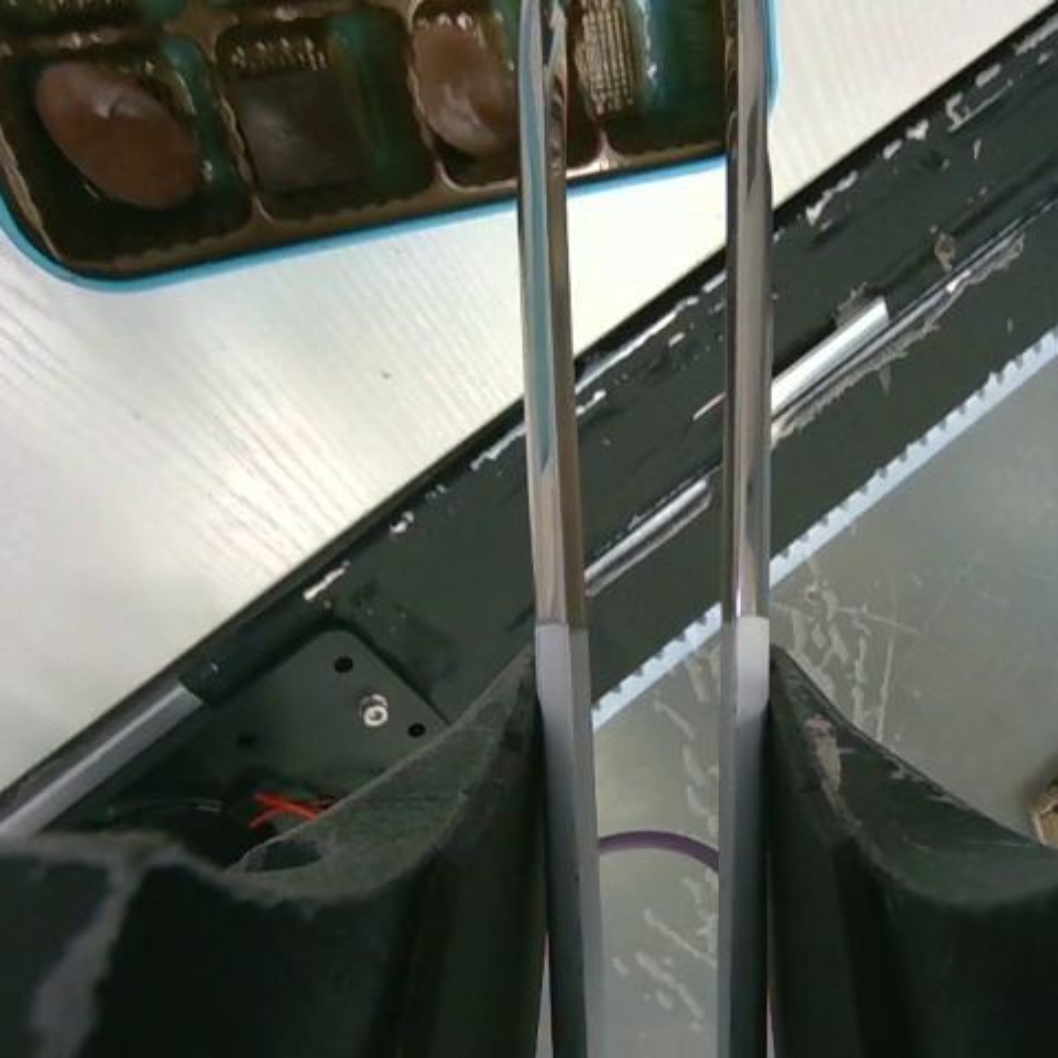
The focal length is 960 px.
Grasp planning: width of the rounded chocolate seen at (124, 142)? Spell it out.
one inch

